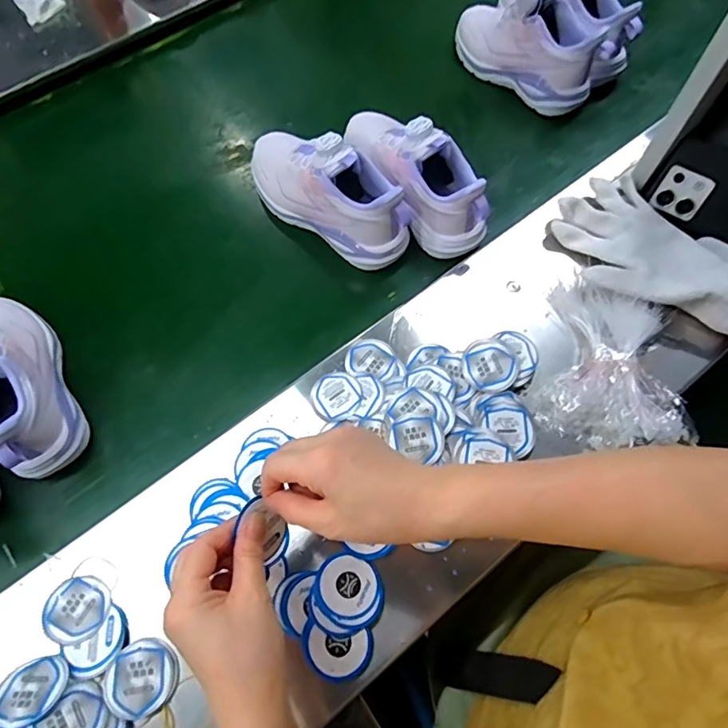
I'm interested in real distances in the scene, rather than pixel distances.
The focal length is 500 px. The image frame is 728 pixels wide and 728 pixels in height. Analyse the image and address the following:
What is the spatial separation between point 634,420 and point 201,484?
38.0cm

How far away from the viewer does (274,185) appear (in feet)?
1.839

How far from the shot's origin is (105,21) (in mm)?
736

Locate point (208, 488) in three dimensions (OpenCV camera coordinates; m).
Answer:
(-0.135, 0.108, 0.432)

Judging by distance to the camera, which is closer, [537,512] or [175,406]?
[537,512]

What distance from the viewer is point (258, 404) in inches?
19.84

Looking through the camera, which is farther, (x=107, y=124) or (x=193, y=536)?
(x=107, y=124)

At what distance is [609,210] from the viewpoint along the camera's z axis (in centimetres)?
53.5

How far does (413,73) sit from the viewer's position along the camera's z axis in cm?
99.5

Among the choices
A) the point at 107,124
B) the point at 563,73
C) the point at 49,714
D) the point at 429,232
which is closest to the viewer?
the point at 49,714

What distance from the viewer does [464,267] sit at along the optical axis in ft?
1.897

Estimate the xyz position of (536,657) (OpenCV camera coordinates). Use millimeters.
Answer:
(142, 241, 409)

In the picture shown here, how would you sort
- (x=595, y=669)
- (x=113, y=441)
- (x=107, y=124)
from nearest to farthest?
1. (x=595, y=669)
2. (x=113, y=441)
3. (x=107, y=124)

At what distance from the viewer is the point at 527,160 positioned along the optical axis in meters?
0.617

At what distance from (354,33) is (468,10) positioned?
31.4cm

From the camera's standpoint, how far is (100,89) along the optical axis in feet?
2.342

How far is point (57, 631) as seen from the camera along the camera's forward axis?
0.391 metres

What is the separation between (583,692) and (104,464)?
0.430m

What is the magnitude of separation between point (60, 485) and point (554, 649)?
46.4cm

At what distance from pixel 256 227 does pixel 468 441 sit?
1.118ft

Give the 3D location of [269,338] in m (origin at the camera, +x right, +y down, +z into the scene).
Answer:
(-0.100, -0.027, 0.527)

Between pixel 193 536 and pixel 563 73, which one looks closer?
pixel 193 536

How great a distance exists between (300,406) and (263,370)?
7.3cm
